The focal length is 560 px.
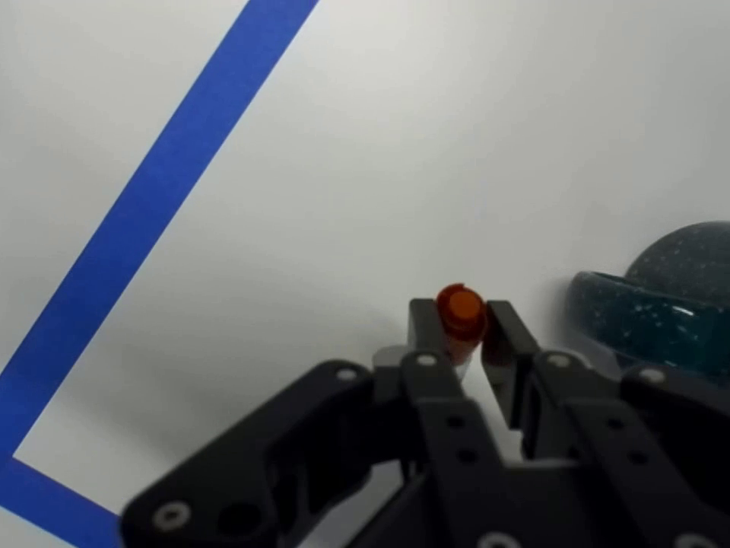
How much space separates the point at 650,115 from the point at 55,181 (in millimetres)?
258

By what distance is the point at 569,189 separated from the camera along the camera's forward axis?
25.1 centimetres

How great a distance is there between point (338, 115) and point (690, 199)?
0.534 feet

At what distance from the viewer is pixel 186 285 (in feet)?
0.797

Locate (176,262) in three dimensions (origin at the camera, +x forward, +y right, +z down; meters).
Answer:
(0.241, -0.082, -0.005)

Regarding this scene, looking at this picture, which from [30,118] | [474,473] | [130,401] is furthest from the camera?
[130,401]

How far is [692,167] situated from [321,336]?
0.183 meters

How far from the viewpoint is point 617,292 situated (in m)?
0.204

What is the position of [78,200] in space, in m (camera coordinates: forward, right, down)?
(0.234, -0.121, -0.031)

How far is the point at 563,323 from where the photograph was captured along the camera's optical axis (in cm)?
25.9

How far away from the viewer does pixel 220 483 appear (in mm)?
88

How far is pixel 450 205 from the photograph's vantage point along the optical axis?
0.247 metres

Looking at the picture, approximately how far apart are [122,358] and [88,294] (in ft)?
0.104

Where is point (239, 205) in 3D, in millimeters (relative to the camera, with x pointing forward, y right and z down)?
(240, -54, -30)

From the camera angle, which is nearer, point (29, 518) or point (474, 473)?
point (474, 473)

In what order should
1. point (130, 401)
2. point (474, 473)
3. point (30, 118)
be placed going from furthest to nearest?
1. point (130, 401)
2. point (30, 118)
3. point (474, 473)

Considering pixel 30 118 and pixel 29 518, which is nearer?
pixel 30 118

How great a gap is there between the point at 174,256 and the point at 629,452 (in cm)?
19.9

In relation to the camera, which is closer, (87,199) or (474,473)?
(474,473)

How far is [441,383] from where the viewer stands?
11.8cm

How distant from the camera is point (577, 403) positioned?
0.104 m

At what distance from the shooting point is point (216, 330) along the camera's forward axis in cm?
24.7

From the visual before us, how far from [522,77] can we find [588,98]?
31 mm
